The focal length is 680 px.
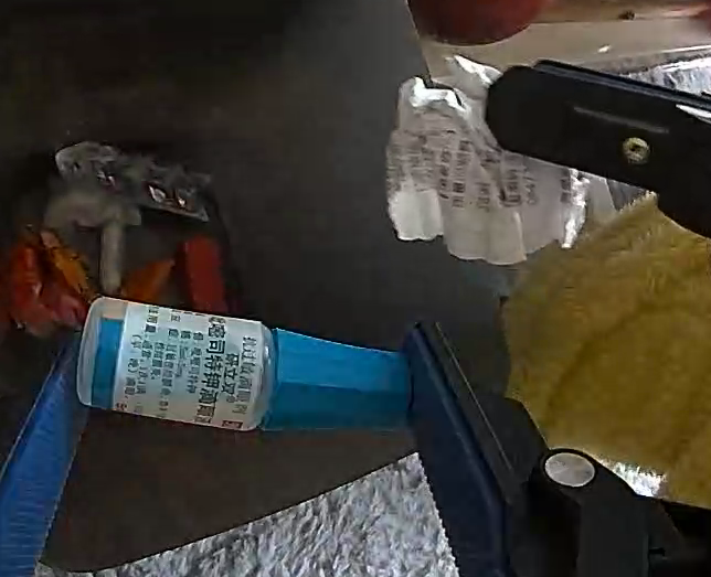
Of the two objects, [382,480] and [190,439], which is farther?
[382,480]

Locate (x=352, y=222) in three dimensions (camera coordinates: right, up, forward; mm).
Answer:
(-1, 23, 239)

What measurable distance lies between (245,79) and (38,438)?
0.166 m

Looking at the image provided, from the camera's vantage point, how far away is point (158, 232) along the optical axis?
20.8 cm

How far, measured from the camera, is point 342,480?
0.750ft

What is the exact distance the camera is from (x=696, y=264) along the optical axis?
11.44 inches

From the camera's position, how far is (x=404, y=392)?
11.8cm

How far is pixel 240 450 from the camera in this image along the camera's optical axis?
21.3 centimetres

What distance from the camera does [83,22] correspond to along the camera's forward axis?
198 millimetres

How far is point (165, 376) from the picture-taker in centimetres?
10.6

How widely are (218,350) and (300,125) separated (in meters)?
0.141

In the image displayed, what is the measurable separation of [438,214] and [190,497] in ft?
0.382

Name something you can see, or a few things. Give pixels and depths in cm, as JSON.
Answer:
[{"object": "receipt", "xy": [453, 175], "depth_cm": 15.9}, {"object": "blister pack", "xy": [159, 185], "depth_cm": 20.8}, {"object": "dark bin", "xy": [337, 76], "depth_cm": 24.1}, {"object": "blue cap", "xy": [340, 381], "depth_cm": 11.4}]

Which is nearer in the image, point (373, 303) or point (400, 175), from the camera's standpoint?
point (400, 175)

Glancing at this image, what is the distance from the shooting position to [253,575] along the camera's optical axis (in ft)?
1.434

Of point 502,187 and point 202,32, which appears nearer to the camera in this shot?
point 502,187

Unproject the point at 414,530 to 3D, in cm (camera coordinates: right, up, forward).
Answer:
(5.0, -18.8, 50.3)

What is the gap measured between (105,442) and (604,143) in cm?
16.0
